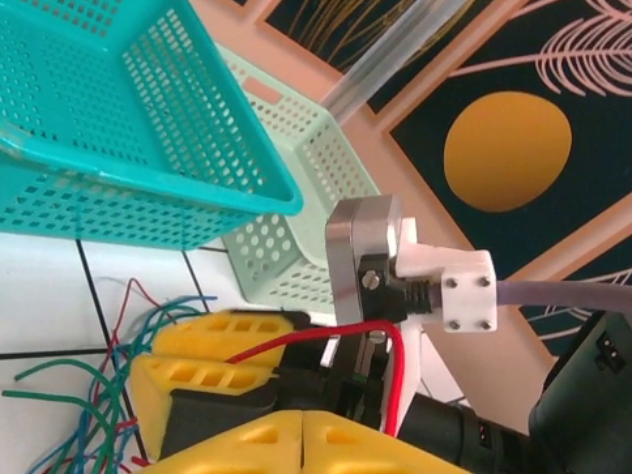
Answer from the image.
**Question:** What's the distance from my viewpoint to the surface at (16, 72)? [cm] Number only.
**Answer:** 43.4

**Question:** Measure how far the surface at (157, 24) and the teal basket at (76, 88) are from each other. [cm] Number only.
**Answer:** 12.5

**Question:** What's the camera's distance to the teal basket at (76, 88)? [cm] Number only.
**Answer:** 48.4

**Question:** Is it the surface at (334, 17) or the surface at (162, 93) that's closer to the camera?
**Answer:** surface at (162, 93)

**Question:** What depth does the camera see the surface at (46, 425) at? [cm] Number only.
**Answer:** 26.8

